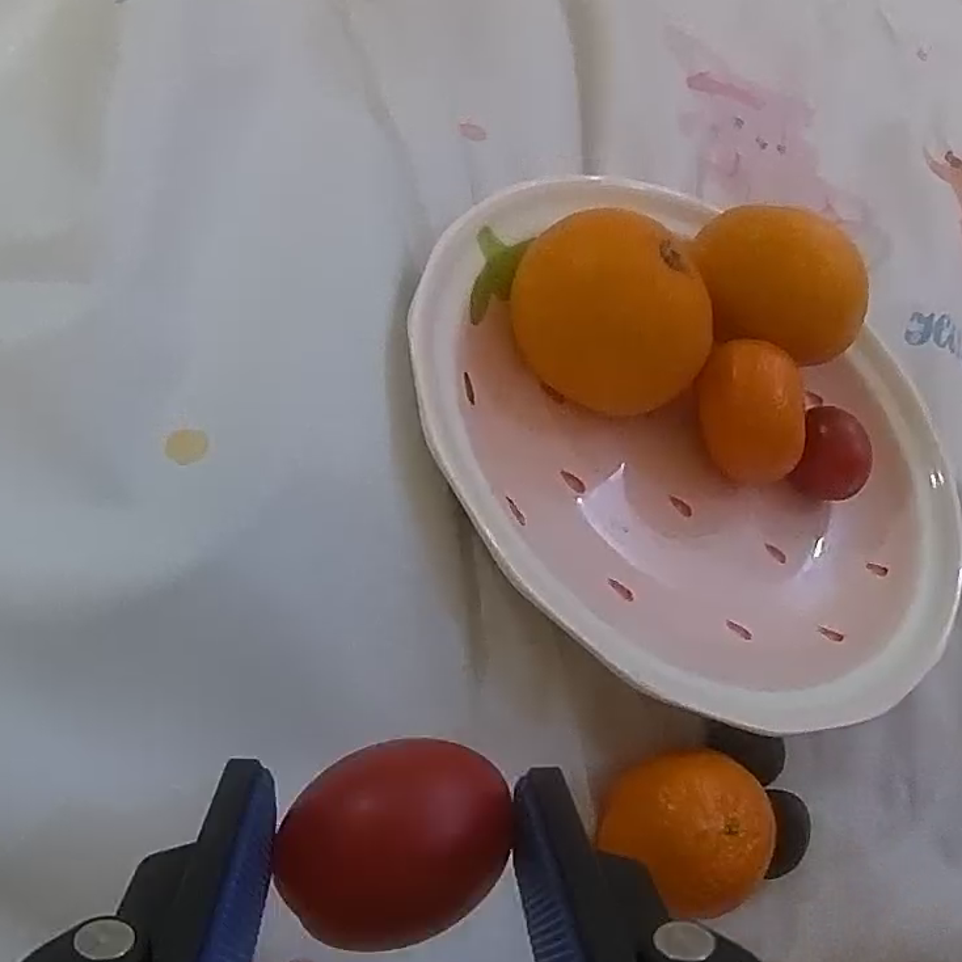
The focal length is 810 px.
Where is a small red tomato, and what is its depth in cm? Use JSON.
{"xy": [396, 840], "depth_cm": 11.2}
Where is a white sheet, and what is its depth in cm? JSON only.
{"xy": [279, 5], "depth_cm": 25.7}
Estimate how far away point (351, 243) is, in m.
0.23
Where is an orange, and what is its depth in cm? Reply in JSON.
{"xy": [607, 302], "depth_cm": 20.3}
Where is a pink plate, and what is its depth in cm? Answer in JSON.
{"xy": [767, 610], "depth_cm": 22.8}
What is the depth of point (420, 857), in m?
0.11
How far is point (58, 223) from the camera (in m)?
0.19
